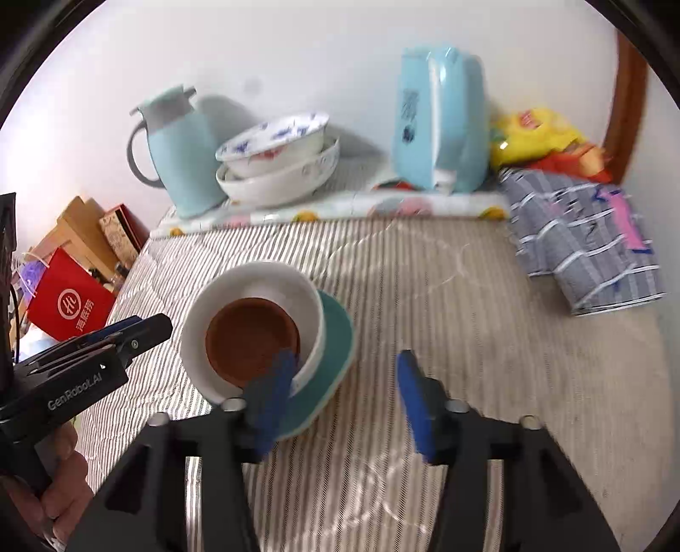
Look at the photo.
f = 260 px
[request] Please report the distance between the lens and point (228, 189). In mm, please. Digits only.
[reply] 311
[request] Point (549, 364) closer than point (183, 270)? Reply YES or NO.
[reply] YES.
[request] Now determine: point (438, 268) or point (313, 199), which is farther from the camera?
[reply] point (313, 199)
